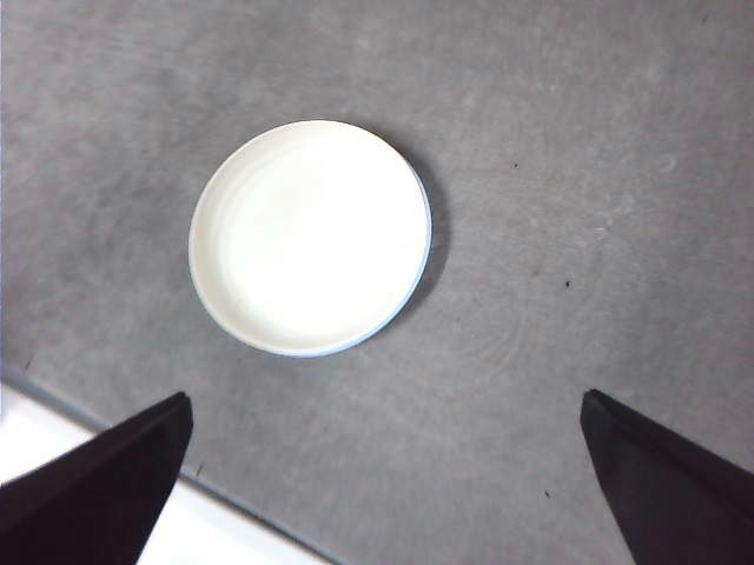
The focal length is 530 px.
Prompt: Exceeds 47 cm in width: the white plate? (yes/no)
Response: no

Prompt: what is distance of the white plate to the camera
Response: Looking through the camera, the white plate is about 45.7 cm away.

